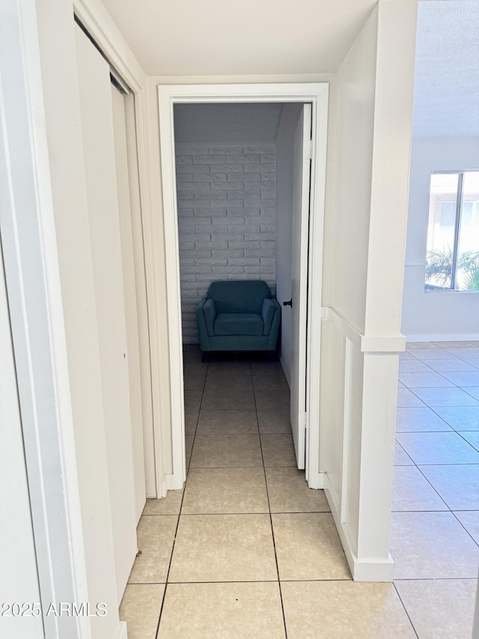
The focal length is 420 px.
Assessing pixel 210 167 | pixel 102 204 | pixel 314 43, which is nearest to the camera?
pixel 102 204

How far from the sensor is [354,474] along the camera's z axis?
1.68 m

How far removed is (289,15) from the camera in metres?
1.43

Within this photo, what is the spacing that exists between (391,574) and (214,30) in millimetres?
2142

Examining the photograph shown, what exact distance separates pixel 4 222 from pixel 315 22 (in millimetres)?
1285

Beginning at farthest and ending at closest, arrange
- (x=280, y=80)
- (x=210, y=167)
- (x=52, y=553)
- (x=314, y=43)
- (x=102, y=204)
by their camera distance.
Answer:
(x=210, y=167) > (x=280, y=80) > (x=314, y=43) > (x=102, y=204) > (x=52, y=553)

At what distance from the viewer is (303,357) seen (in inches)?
89.5

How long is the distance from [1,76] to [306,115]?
5.12 feet

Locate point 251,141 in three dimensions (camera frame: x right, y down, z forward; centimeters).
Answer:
(14, -205, 486)

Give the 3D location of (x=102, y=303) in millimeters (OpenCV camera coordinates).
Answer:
(-444, -51, 1370)

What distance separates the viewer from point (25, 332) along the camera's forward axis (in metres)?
0.90

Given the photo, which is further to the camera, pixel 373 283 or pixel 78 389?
pixel 373 283

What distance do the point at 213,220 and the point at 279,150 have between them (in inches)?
44.1

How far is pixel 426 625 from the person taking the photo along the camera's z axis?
1.43m

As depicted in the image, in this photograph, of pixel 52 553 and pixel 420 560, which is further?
pixel 420 560

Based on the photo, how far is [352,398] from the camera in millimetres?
1696

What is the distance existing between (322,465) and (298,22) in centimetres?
199

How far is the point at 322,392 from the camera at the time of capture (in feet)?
7.21

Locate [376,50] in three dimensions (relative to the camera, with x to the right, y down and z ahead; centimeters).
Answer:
(44, -87, 136)

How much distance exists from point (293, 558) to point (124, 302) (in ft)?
4.16

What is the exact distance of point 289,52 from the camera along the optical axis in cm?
174

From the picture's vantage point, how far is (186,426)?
3.03 m

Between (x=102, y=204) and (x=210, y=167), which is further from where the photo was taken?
(x=210, y=167)
